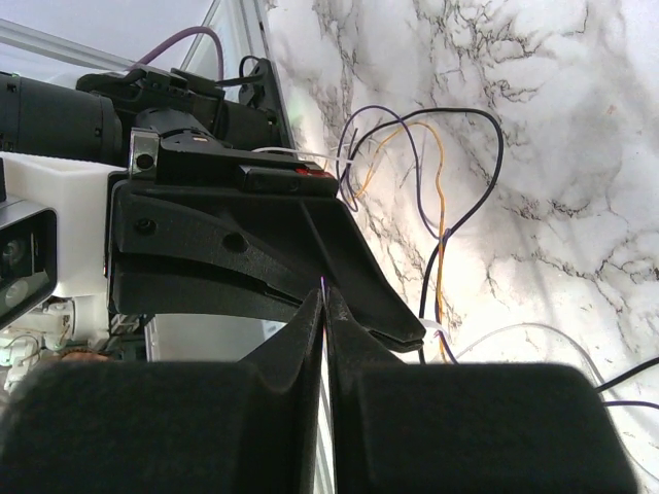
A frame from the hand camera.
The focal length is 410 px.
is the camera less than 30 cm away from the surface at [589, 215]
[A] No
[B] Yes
[B]

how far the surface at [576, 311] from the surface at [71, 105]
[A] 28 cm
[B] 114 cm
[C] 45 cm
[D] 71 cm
[A]

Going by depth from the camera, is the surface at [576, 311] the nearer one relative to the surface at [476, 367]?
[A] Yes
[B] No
[B]

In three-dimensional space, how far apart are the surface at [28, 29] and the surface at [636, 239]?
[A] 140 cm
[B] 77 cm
[B]

